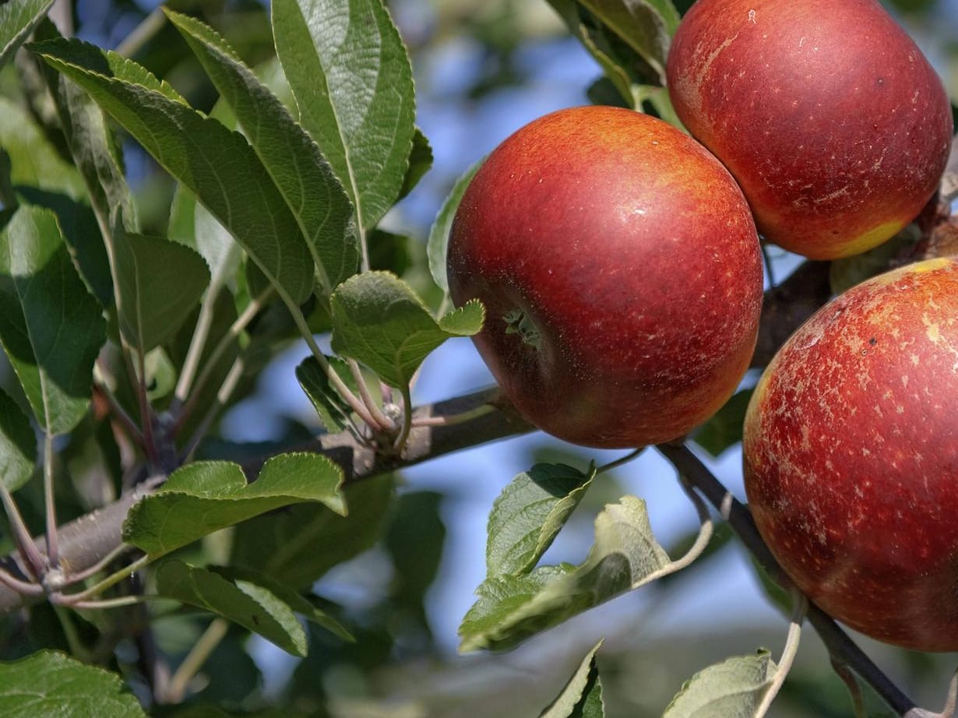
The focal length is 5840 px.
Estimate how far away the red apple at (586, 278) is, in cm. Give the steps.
Endpoints: (605, 107), (605, 450)
Physical size ≈ 6.3 cm
Apparent size = 450 - 107 = 343 px
Distance = focal length × physical size / apparent size = 5840 × 6.3 / 343 = 107.3 cm
